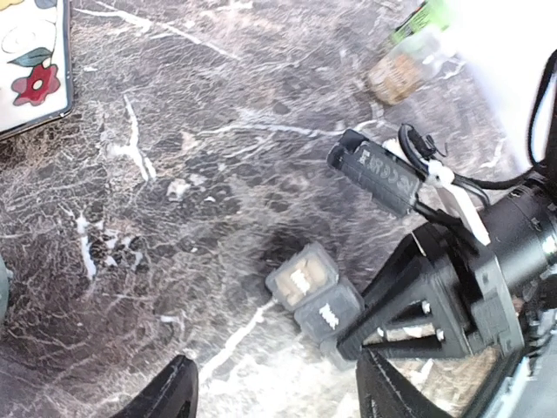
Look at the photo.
Query: From the jaws, how far left or right is the flowered plate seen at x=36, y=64?
[A] 18 cm to the right
[B] 18 cm to the left
Result: [B] 18 cm to the left
Query: Report the distance the flowered plate lies ahead of the fingertips along the gripper's heading.
[A] 17 cm
[B] 12 cm
[C] 8 cm
[D] 6 cm
Result: [B] 12 cm
Query: In the gripper's own coordinates, how far up or down is the flowered plate from its approach axis?
[A] 12 cm down
[B] 12 cm up
Result: [B] 12 cm up
